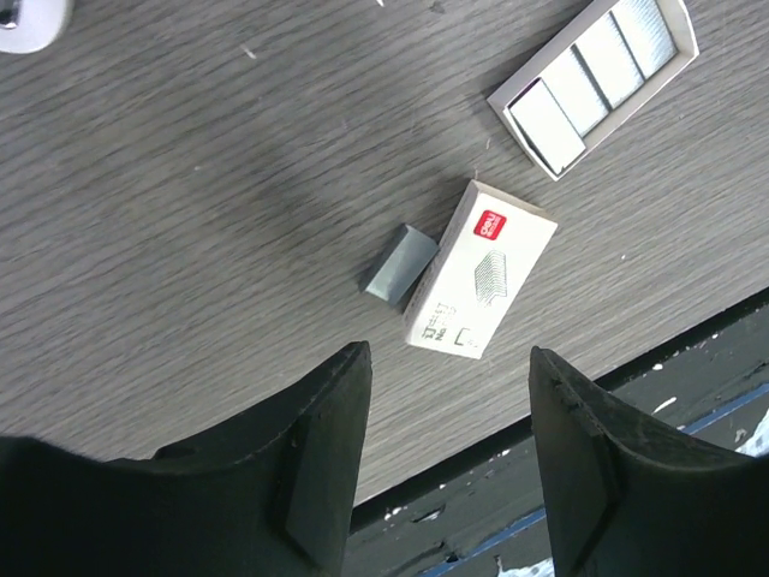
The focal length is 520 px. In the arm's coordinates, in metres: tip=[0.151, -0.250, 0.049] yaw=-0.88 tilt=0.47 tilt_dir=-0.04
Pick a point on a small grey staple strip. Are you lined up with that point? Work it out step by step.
Small grey staple strip: pixel (399, 263)
Going straight down, the gripper lands at: (425, 316)
Offset right in the picture ≈ -0.005 m
Offset up in the picture ≈ 0.013 m
Picture right, in the arm's axes = (cos(yaw), sin(yaw)) = (cos(-0.88), sin(-0.88)) = (0.637, -0.771)
Picture up, in the arm's axes = (-sin(yaw), cos(yaw)) = (0.771, 0.637)
Move = offset right × picture right + offset up × picture up = -0.005 × (0.637, -0.771) + 0.013 × (0.771, 0.637) = (0.007, 0.012) m
Target = tip + move = (0.151, -0.250) + (0.007, 0.012) = (0.158, -0.238) m
Distance to move = √(0.007² + 0.012²) = 0.014 m
Lined up (within 0.02 m)? 0.014 < 0.02, so yes
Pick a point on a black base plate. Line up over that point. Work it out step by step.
Black base plate: pixel (729, 362)
Going straight down, the gripper lands at: (425, 316)
Offset right in the picture ≈ 0.161 m
Offset up in the picture ≈ -0.071 m
Picture right, in the arm's axes = (cos(yaw), sin(yaw)) = (cos(-0.88), sin(-0.88)) = (0.637, -0.771)
Picture up, in the arm's axes = (-sin(yaw), cos(yaw)) = (0.771, 0.637)
Move = offset right × picture right + offset up × picture up = 0.161 × (0.637, -0.771) + (-0.071) × (0.771, 0.637) = (0.048, -0.169) m
Target = tip + move = (0.151, -0.250) + (0.048, -0.169) = (0.199, -0.419) m
Distance to move = √(0.048² + (-0.169)²) = 0.176 m
Lined up before moving (within 0.02 m)? 0.176 ≥ 0.02, so no
